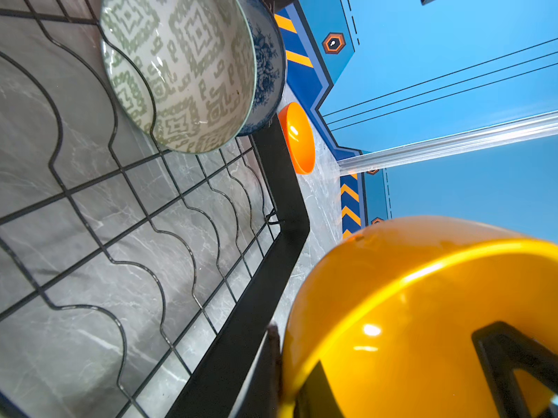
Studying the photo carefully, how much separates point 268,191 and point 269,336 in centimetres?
26.7

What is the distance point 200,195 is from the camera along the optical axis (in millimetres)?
261

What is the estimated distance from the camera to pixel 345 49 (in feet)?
1.545

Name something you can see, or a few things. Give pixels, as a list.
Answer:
- yellow bowl (434, 289)

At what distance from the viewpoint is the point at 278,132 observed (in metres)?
0.300

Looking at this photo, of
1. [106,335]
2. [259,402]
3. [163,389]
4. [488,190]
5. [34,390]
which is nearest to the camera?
[259,402]

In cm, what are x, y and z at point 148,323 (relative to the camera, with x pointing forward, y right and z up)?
(19.9, -10.7, -8.8)

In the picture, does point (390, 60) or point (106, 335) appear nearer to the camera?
point (106, 335)

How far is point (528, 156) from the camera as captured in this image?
626 millimetres

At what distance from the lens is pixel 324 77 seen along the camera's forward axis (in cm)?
53.8

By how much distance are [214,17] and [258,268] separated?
245mm

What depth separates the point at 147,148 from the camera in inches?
8.46

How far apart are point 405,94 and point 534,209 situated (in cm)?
45.1

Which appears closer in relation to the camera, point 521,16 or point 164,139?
point 164,139

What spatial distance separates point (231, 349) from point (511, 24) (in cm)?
67.1

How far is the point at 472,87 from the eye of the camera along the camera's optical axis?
538 mm

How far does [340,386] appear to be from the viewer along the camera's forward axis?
113mm

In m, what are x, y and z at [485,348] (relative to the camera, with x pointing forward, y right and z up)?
(0.094, 0.086, -0.054)
